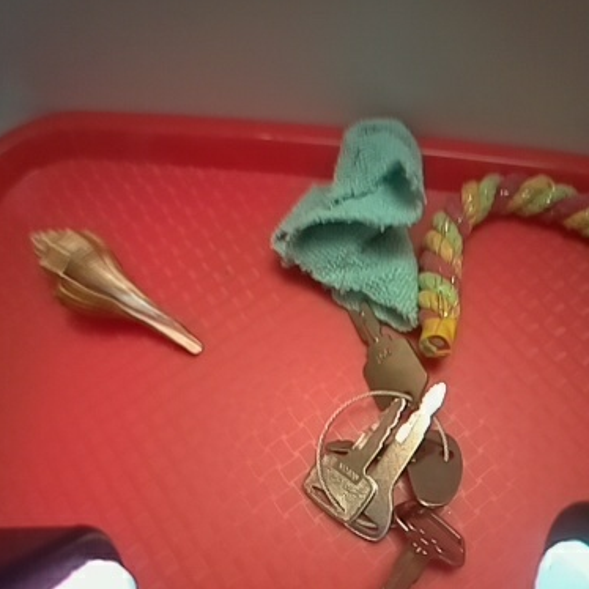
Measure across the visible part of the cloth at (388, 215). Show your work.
Real size ≈ 6.0 cm
Endpoints: (333, 296), (422, 167)
Size in the image = sqrt((422 - 333)^2 + (296 - 167)^2) = 157 px
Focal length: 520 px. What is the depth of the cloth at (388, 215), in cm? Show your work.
Depth = focal length * real size / size in the image = 520 * 6.0 / 157 = 19.9 cm
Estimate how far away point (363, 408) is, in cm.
20.4
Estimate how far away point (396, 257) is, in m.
0.211
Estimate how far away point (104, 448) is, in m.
0.205
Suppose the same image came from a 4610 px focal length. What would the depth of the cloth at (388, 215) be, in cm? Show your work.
Depth = focal length * real size / size in the image = 4610 * 6.0 / 157 = 176.2 cm
